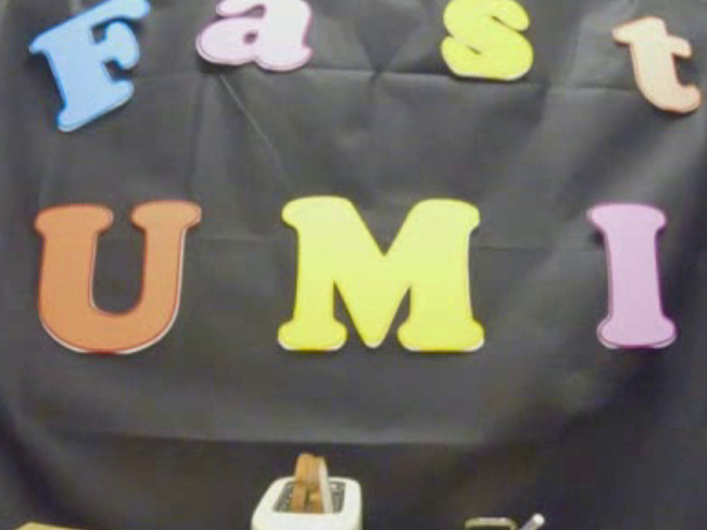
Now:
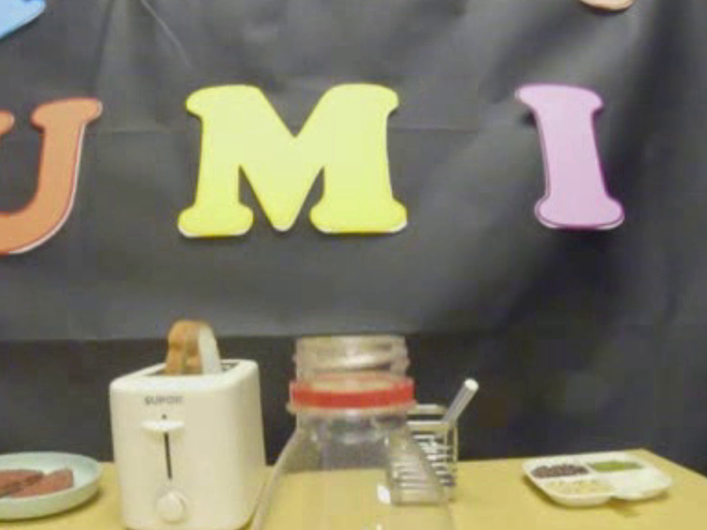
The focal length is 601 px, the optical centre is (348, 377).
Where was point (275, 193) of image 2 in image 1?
[366, 311]
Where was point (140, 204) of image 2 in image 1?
[240, 312]
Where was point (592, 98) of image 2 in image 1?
[657, 216]
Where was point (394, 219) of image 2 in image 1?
[473, 338]
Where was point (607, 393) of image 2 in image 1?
[645, 490]
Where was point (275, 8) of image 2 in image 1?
[363, 111]
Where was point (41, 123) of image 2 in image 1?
[141, 224]
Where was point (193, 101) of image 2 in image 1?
[288, 212]
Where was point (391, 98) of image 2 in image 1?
[472, 215]
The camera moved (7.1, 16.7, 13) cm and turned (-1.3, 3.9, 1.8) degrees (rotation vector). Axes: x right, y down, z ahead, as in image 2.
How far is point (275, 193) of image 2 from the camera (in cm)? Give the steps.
Same point in image 1: (366, 311)
Lens distortion: too large to triangulate
Depth by eye ≈ 86.6 cm
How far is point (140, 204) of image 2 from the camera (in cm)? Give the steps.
Same point in image 1: (240, 312)
Lens distortion: too large to triangulate
Depth by eye ≈ 85.4 cm
